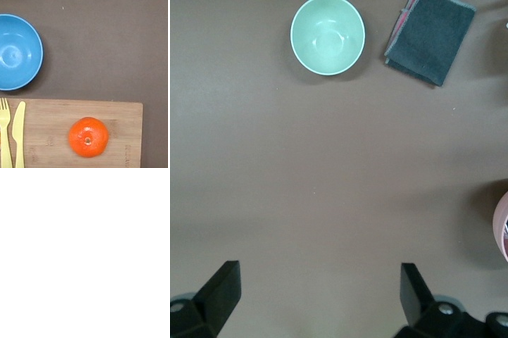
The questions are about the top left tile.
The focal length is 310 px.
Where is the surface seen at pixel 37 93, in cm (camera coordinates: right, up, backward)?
(-9.2, -2.1, -60.9)

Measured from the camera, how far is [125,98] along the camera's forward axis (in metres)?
0.606

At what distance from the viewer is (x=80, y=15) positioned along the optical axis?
2.019 ft

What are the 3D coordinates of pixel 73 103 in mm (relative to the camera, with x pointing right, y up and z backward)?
(-20, -38, -595)

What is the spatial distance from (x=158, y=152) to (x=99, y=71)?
7.89 inches

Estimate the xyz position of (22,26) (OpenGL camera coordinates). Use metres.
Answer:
(-0.112, 0.104, -0.578)

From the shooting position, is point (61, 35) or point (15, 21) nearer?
point (15, 21)

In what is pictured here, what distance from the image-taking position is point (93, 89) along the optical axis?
60.8 centimetres

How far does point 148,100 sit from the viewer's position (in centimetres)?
60.5

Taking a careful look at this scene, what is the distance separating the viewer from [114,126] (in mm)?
591

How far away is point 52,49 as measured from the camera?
0.613m

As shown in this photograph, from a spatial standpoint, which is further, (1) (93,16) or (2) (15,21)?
(1) (93,16)

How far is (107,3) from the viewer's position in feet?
2.020

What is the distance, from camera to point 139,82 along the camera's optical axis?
0.608 metres

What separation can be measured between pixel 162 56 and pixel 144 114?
11.9 centimetres

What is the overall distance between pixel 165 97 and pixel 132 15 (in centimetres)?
17.4

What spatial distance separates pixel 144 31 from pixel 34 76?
0.765 ft

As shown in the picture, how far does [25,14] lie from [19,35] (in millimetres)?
49

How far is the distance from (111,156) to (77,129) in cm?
9.9

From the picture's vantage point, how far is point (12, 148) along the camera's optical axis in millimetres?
590
